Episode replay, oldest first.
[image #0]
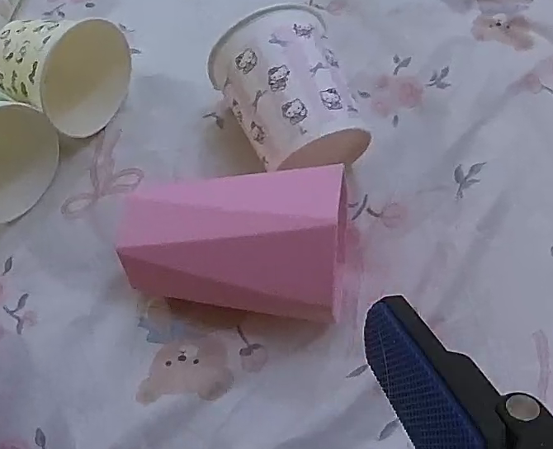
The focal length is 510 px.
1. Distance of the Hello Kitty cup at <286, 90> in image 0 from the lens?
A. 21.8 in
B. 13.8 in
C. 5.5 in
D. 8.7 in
D.
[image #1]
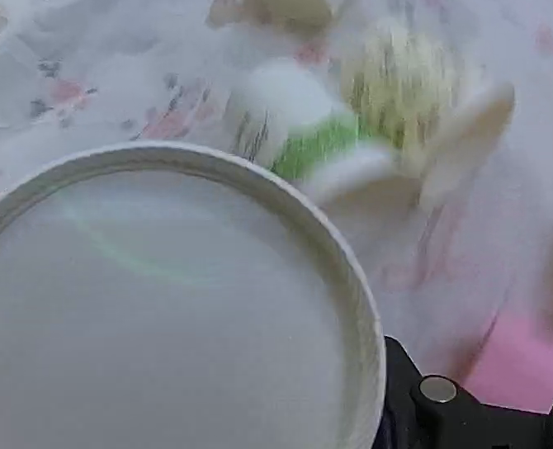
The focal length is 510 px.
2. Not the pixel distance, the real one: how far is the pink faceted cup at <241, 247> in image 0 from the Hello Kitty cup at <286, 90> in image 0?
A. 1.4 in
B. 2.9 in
B.
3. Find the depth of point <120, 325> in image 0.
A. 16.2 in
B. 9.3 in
B.
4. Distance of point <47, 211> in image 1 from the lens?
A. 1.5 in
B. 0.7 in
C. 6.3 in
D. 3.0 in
D.
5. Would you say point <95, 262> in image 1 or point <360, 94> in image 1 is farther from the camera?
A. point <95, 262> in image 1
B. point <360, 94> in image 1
B.
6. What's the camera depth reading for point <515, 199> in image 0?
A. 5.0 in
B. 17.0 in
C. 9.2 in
C.
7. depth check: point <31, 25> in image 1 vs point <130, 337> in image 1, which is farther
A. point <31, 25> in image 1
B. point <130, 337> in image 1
A.
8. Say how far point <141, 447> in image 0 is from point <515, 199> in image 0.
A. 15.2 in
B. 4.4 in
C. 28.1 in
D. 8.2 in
D.
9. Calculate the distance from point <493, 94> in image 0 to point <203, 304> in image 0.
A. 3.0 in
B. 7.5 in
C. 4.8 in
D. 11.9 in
B.
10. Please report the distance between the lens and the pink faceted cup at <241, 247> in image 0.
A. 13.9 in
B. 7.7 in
B.
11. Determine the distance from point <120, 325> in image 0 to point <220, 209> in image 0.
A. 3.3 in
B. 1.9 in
A.
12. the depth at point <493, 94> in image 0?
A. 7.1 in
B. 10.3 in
B.
